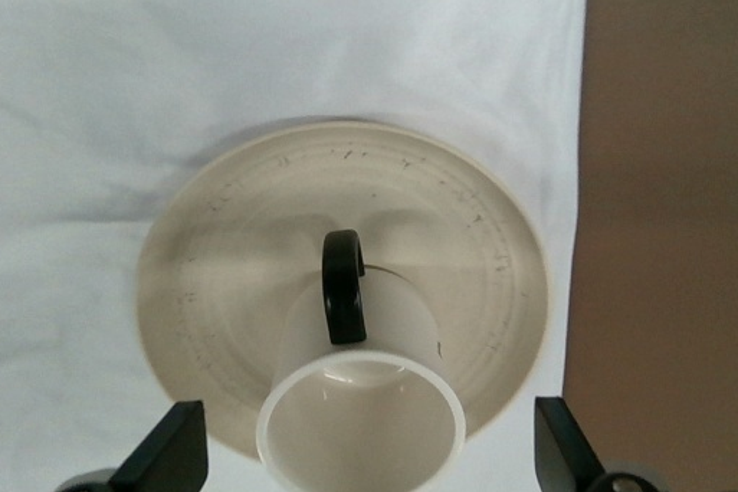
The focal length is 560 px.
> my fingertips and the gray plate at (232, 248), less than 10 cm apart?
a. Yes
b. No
b. No
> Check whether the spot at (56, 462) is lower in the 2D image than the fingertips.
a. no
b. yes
b. yes
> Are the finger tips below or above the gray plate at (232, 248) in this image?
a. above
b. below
b. below
